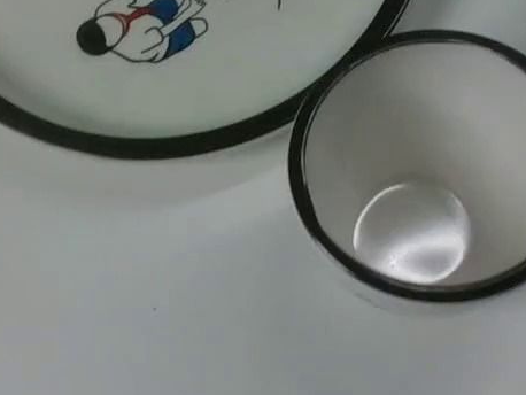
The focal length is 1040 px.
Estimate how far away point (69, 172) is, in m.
0.360
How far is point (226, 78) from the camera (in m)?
0.357
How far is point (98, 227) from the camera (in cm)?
35.4
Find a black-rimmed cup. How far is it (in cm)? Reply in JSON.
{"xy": [440, 155], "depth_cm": 32.1}
